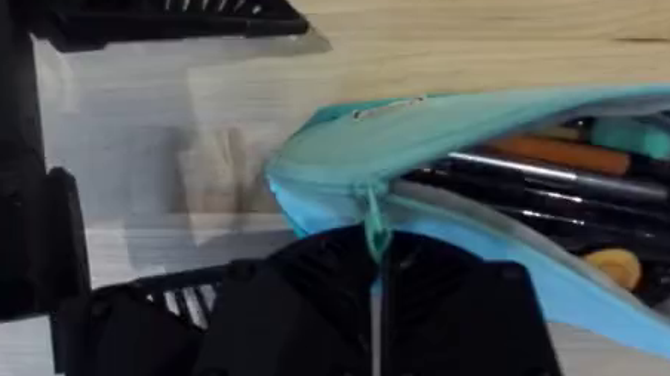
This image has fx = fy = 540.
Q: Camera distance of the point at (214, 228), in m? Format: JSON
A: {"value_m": 0.293}
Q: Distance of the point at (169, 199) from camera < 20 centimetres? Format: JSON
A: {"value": false}
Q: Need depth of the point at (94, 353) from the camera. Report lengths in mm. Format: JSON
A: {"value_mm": 171}
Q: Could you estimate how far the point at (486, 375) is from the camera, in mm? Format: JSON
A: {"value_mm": 126}
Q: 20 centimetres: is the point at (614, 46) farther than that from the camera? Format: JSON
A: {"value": true}
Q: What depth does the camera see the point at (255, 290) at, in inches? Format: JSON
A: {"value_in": 6.3}
